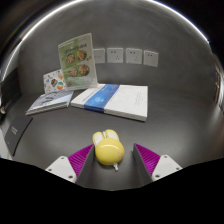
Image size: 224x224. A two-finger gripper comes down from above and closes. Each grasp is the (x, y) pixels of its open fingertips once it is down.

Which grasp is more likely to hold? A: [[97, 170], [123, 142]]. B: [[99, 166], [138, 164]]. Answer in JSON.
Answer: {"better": "A", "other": "slips"}

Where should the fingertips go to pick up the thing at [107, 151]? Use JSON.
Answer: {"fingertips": [[91, 155], [128, 152]]}

